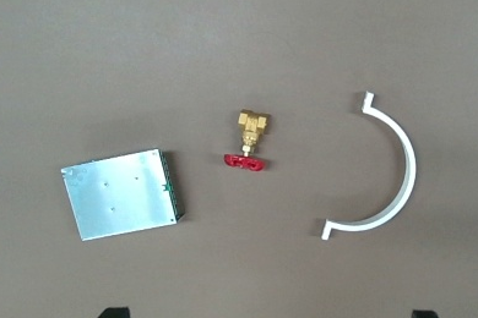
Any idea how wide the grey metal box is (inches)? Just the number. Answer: 5.2
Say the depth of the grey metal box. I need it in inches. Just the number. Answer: 23.6
